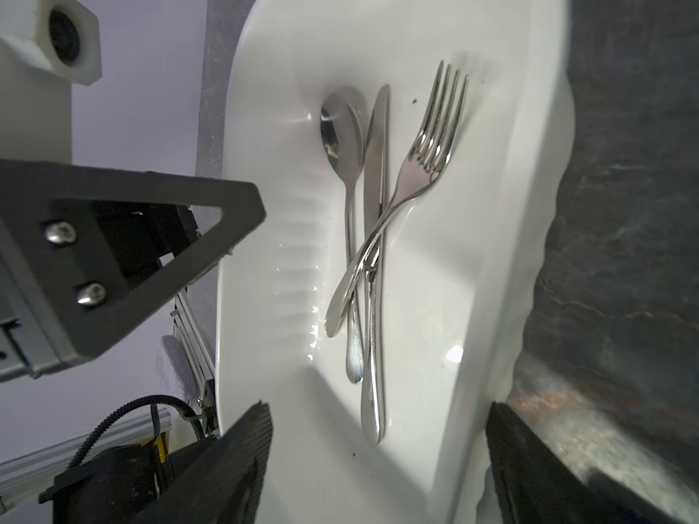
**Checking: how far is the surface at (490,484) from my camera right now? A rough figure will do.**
13 cm

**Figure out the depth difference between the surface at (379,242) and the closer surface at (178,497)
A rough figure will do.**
10 cm

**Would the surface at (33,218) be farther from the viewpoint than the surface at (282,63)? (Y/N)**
N

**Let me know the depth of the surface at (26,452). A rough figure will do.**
56 cm

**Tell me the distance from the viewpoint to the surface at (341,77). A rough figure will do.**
17 cm

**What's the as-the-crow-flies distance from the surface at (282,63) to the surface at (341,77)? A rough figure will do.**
3 cm

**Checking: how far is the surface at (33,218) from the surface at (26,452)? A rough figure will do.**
71 cm

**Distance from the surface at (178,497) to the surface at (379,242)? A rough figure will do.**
13 cm

